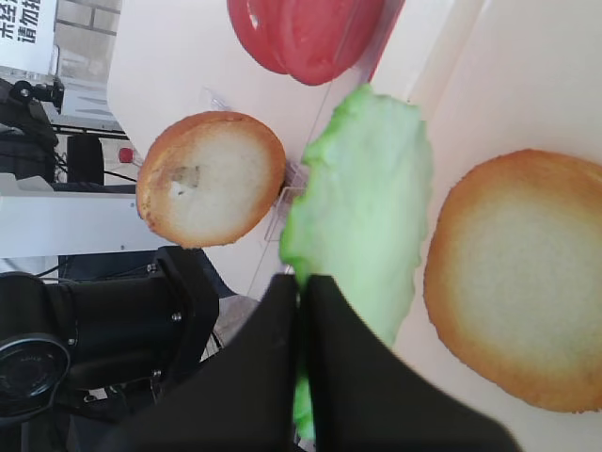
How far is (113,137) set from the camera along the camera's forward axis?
2.223 m

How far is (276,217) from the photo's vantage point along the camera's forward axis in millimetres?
320

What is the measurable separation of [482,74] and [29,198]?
0.822 meters

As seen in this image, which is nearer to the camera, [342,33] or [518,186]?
[518,186]

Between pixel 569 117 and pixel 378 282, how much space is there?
10.5 cm

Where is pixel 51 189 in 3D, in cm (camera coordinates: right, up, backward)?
(-48.2, 4.1, -88.4)

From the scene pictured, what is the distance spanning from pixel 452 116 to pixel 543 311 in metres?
0.100

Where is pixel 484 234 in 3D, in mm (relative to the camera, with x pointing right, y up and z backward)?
(77, -10, -195)

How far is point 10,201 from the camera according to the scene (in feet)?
2.604

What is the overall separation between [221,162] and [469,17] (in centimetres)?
15.6

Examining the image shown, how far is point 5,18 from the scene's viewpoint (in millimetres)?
2122

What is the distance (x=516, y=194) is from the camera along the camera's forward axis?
18.5 cm

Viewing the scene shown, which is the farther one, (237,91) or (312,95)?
(237,91)

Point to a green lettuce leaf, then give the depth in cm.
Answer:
(367,201), 15.2 cm

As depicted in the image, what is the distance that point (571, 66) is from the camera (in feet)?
0.608

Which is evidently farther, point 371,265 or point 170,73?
point 170,73

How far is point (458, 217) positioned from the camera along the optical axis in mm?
204

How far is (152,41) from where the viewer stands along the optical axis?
0.504m
